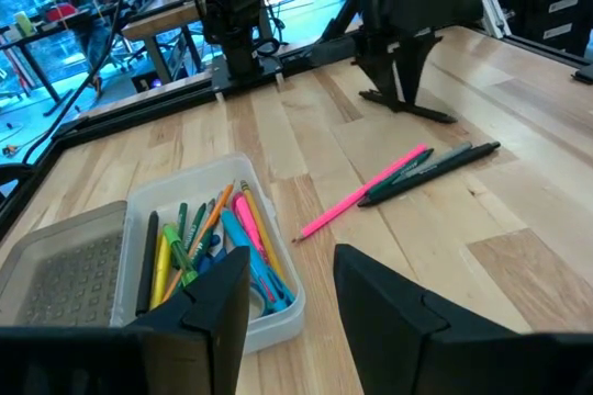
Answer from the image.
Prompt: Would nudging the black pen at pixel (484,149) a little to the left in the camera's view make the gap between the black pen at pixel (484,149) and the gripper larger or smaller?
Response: smaller

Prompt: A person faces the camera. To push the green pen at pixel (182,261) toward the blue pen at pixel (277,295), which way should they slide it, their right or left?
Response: left

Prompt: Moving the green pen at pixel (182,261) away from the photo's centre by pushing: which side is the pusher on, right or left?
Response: right

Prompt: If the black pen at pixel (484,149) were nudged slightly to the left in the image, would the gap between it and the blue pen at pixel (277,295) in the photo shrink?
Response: yes

